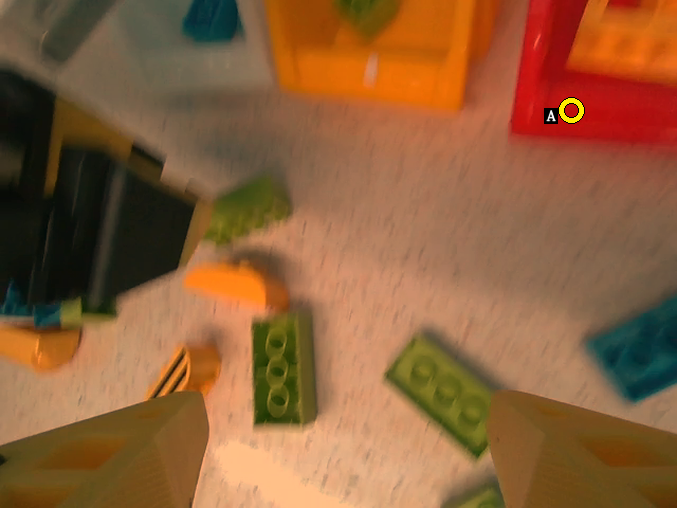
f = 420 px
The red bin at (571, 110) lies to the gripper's right.
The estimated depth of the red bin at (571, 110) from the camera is 19.7 cm.
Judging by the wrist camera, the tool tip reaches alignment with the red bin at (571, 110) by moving up.
